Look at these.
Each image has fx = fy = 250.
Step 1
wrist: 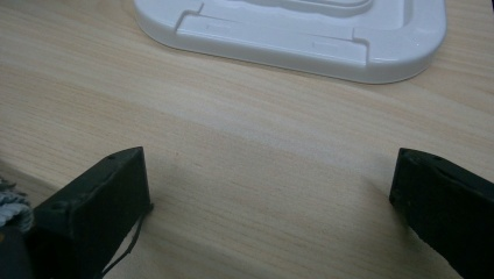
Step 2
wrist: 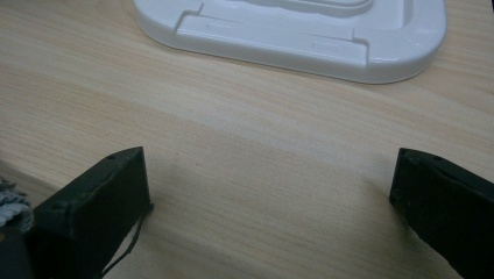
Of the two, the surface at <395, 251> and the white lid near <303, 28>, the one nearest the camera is the surface at <395, 251>.
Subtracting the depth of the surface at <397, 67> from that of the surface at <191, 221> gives -2.3cm.
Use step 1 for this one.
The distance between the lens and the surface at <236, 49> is 12.5cm.
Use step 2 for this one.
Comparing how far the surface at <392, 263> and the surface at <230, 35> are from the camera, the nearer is the surface at <392, 263>.
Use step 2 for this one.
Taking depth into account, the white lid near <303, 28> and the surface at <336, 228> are 9.9cm apart.
